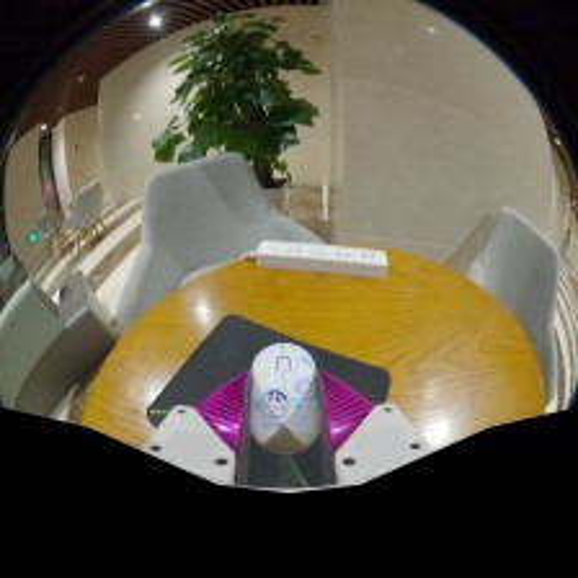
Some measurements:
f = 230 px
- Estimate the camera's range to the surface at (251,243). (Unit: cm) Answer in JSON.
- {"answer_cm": 96.5}
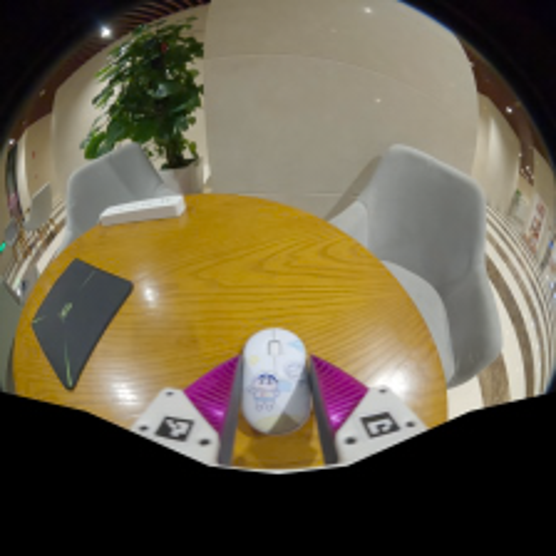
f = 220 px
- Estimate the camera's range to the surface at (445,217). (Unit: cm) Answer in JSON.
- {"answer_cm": 62.8}
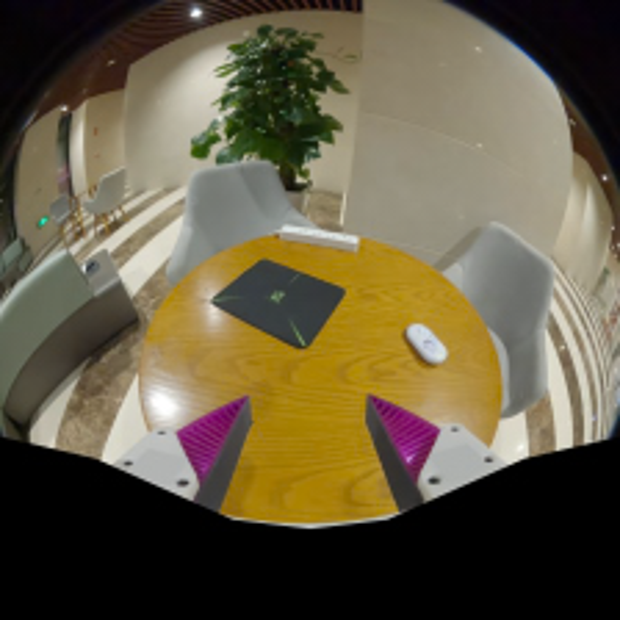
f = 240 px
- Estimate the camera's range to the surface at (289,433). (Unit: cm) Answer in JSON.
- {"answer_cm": 33.0}
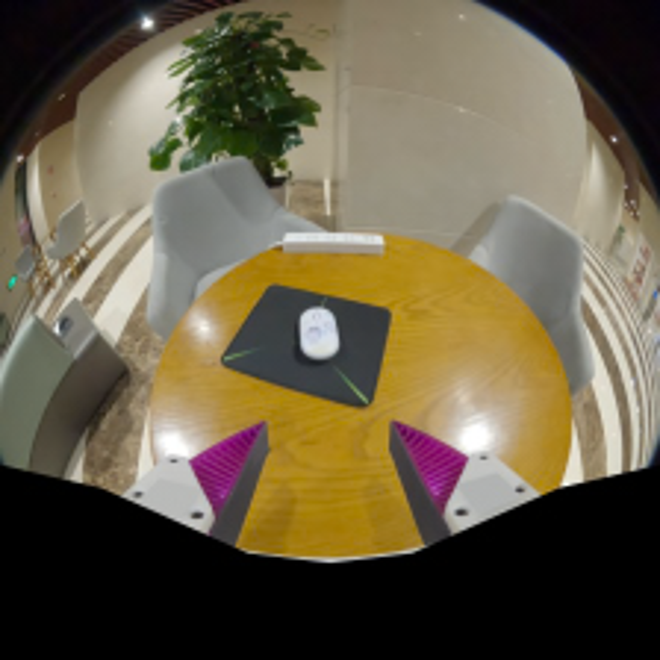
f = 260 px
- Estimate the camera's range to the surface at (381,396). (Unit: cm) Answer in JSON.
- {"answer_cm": 35.8}
